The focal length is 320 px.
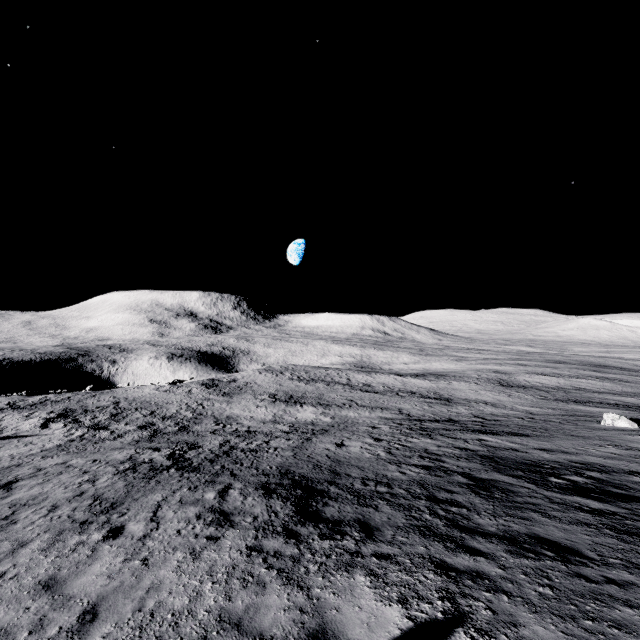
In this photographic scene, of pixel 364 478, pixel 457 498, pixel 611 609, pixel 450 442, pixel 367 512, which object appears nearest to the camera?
pixel 611 609

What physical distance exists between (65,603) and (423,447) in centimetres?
1614

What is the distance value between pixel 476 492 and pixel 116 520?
11.1 meters

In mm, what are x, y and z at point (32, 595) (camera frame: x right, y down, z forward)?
(-5380, 5156, 5988)

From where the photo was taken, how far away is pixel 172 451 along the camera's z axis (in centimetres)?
1850

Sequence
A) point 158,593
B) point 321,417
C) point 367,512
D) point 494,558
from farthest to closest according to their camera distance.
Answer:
point 321,417, point 367,512, point 494,558, point 158,593

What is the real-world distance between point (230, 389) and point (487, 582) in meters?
46.6

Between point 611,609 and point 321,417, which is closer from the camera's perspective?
point 611,609

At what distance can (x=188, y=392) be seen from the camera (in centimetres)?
4616

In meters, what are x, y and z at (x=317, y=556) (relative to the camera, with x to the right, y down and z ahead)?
(-0.05, 5.17, 7.00)

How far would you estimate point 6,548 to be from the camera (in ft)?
25.6

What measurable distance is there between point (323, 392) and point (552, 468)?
36.2 m

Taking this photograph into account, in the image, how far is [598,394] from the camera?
169 ft

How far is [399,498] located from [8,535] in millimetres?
10980

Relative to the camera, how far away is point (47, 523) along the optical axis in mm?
9133

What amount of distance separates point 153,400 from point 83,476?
95.8 feet

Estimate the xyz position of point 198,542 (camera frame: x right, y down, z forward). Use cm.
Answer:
(-294, 538, 773)

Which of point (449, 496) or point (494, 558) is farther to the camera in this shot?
point (449, 496)

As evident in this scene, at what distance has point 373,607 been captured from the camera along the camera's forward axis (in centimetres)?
527

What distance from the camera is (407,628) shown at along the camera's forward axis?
4.77 metres

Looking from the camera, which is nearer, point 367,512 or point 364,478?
point 367,512

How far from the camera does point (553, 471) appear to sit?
42.6ft

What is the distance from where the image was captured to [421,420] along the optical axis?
29672 mm
